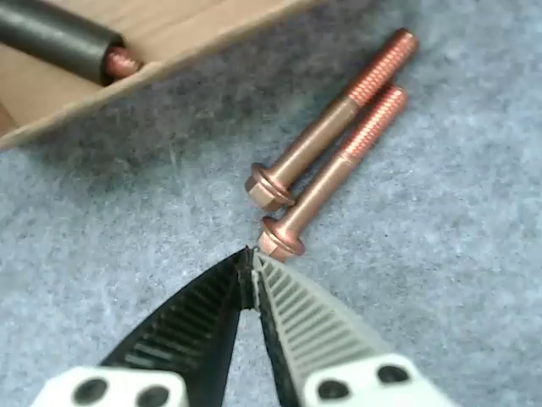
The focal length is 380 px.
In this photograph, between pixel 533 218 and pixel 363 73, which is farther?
pixel 533 218

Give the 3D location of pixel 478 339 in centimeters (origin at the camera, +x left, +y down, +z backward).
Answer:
(-9.3, 6.1, -17.1)

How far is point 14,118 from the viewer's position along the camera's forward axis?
0.459 feet

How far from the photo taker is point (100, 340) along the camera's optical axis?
0.587 feet

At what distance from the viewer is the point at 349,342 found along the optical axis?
0.09 m

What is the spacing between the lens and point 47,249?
0.16 meters

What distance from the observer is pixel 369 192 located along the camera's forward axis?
0.15 meters

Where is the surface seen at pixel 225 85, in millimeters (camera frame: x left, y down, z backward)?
(16, -42, -136)

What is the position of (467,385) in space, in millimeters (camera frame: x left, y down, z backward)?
(-93, 86, -181)

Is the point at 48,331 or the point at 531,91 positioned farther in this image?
the point at 48,331

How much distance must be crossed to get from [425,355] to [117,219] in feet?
0.49

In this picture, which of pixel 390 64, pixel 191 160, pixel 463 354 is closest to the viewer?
pixel 390 64

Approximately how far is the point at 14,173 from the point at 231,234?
3.49 inches

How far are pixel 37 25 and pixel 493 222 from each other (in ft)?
0.57

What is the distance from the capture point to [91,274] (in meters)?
0.17

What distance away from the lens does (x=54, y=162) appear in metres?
0.15

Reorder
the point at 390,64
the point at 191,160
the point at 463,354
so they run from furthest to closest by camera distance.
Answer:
the point at 463,354 → the point at 191,160 → the point at 390,64

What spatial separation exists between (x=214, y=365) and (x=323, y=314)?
3.0 cm

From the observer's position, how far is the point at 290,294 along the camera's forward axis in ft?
0.36

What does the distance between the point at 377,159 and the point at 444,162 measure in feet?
0.08

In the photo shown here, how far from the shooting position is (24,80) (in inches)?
5.34

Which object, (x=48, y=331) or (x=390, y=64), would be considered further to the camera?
(x=48, y=331)
